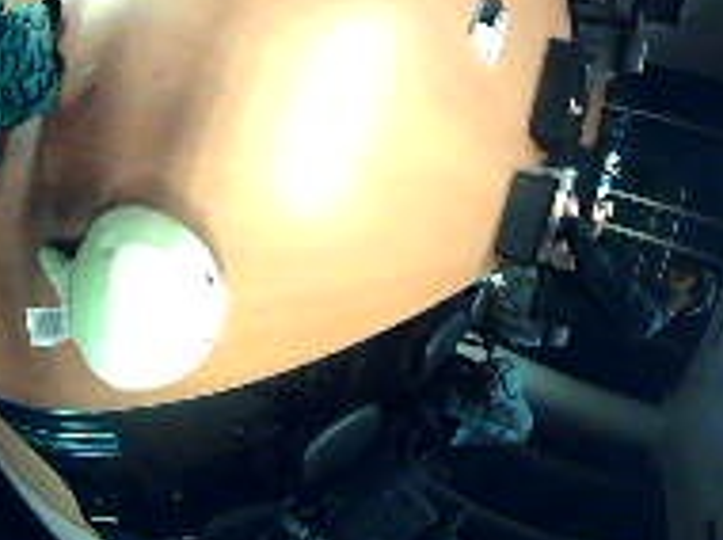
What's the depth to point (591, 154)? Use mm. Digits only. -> 1073
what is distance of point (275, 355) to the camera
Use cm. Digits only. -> 43.1
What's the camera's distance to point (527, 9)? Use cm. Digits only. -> 46.2
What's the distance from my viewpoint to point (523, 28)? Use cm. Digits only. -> 49.2
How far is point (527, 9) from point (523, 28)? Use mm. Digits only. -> 65
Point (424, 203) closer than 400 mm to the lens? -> nope
